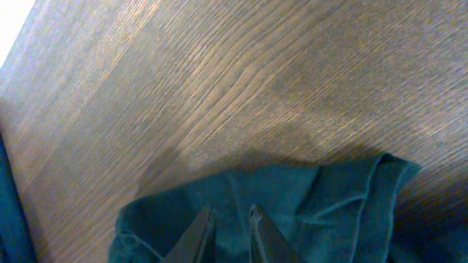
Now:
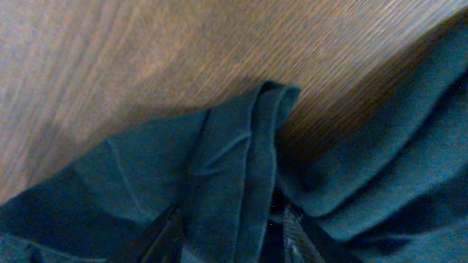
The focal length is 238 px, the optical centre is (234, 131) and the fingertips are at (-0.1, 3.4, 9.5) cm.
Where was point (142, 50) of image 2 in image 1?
[269, 106]
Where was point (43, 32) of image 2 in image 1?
[190, 78]
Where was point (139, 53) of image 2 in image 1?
[265, 108]
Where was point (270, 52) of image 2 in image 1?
[388, 128]
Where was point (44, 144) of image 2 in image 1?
[162, 164]
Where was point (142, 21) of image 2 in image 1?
[274, 84]
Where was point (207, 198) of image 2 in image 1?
[315, 247]
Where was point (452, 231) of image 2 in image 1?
out of view
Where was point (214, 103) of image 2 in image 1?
[325, 161]
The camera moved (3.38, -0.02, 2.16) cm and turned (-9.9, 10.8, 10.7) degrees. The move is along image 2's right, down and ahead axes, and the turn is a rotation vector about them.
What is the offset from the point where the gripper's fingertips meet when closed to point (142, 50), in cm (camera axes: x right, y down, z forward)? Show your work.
In image 1: (269, 106)
Lens distortion: small
With the camera's turn undone = (269, 106) rotated by (9.9, -10.8, -10.7) degrees = (215, 62)
Parallax in x = 215 - 142 = 73 px
Pixels from centre = 215 - 234 = -19 px
Depth = (focal length * move right - pixels from centre * move ahead) / parallax = (238 * 3.38 - (-19) * 2.16) / 73 = (804.44 - (-41.04)) / 73 = 845.48 / 73 = 11.6 cm
Right of the camera = (x - centre x) * depth / focal length = (142 - 234) * 11.6 / 238 = -4.5 cm
Down from the camera = (y - centre y) * depth / focal length = (50 - 131) * 11.6 / 238 = -3.9 cm
Offset = (right, down, depth) - fingertips = (-4.5, -3.9, 11.6) - (-0.1, 3.4, 9.5) = (-4.4, -7.3, 2.1) cm
Between the fingers? no
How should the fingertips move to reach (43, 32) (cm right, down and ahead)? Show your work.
In image 1: (190, 78)
Lens distortion: small
With the camera's turn undone = (190, 78) rotated by (9.9, -10.8, -10.7) degrees = (123, 43)
Parallax in x = 123 - 43 = 80 px
Pixels from centre = 123 - 234 = -111 px
Depth = (focal length * move right - pixels from centre * move ahead) / parallax = (238 * 3.38 - (-111) * 2.16) / 80 = (804.44 - (-239.76)) / 80 = 1044.2 / 80 = 13.1 cm
Right of the camera ≈ -10.7 cm
Down from the camera ≈ -5.5 cm
Offset = (right, down, depth) - fingertips = (-10.7, -5.5, 13.1) - (-0.1, 3.4, 9.5) = (-10.6, -8.9, 3.6) cm
Between the fingers? no
